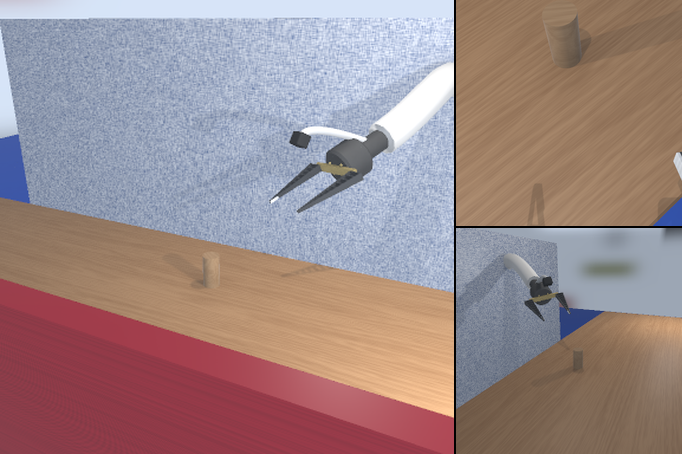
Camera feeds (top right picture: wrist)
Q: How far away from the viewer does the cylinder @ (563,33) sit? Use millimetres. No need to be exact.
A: 226mm
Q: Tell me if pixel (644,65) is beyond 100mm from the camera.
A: yes
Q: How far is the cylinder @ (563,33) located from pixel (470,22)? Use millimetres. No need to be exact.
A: 143mm
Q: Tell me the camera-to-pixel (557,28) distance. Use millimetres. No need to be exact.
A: 221mm
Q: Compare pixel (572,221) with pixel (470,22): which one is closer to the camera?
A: pixel (572,221)
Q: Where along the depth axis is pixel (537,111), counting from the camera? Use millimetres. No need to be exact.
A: 251mm
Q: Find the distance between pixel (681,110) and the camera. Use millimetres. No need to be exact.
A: 237mm
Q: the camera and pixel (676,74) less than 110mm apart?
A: no
